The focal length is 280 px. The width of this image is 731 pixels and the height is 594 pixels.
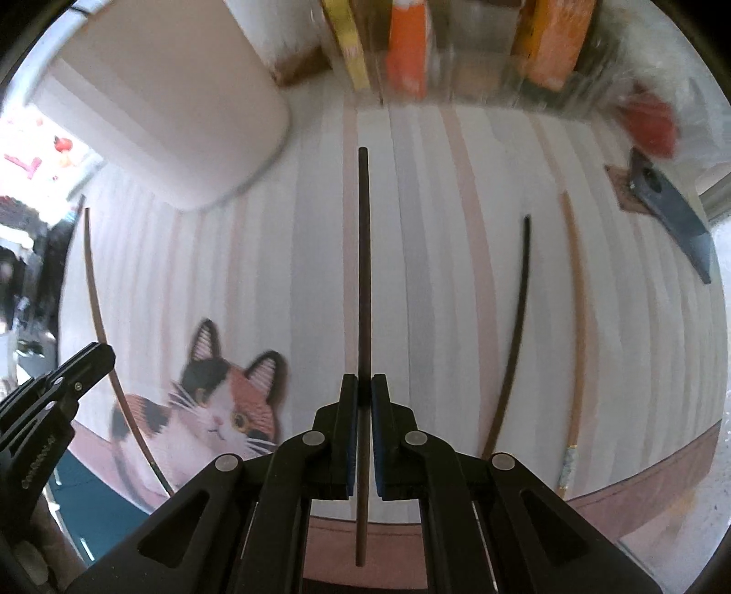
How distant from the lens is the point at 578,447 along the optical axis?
0.530 feet

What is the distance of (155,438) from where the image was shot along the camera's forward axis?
228mm

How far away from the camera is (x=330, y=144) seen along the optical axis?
218mm

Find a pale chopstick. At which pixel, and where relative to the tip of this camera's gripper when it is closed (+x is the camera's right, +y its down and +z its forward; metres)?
[581, 320], offset (0.168, -0.029, 0.045)

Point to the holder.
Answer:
[183,110]

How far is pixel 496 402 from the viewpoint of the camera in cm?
17.8

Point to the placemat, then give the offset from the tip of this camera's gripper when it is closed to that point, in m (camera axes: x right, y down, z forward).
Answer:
(434,274), offset (0.047, -0.062, 0.065)

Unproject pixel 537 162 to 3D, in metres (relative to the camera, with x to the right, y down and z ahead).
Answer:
(0.153, -0.133, 0.193)

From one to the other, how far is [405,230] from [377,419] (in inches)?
5.94

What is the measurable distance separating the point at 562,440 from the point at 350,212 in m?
0.251

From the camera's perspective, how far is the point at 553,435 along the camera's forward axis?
0.167 m

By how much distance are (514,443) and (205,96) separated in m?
0.342

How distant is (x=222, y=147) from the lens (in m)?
0.177

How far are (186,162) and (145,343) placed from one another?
0.646ft

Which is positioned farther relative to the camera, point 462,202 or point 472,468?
point 462,202

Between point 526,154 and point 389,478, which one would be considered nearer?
point 389,478

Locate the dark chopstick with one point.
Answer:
(364, 274)

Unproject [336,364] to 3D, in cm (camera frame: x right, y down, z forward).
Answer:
(-2.3, 3.9, 20.0)

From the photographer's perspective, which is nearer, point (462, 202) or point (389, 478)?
point (389, 478)

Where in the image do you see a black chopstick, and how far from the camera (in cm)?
[516,329], 18.3 cm

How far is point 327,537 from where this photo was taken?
0.635 feet

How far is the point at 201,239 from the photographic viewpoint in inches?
9.20

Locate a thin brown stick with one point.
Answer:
(98, 315)
